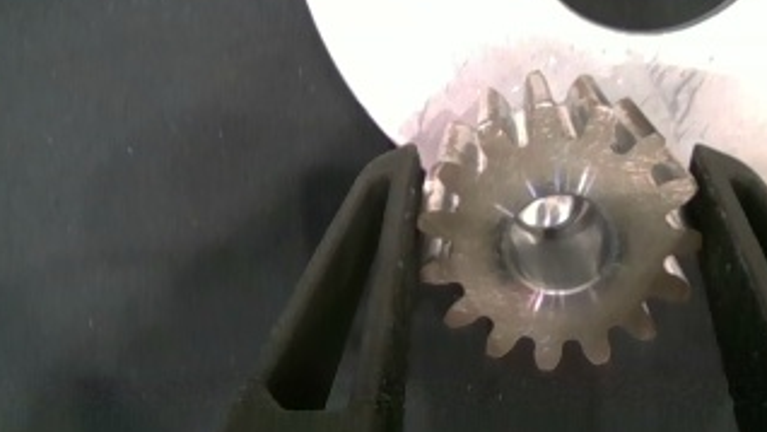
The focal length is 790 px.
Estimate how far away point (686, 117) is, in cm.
15.4
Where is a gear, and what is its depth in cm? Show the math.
Position in the image: (553, 228)
Edges: (558, 104), (558, 363)
Apparent size = 363 - 104 = 259 px
True size ≈ 4.0 cm
Distance from the camera = focal length * true size / apparent size = 790 * 4.0 / 259 = 12.2 cm
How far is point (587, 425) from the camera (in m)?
0.188
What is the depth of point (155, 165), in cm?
17.4
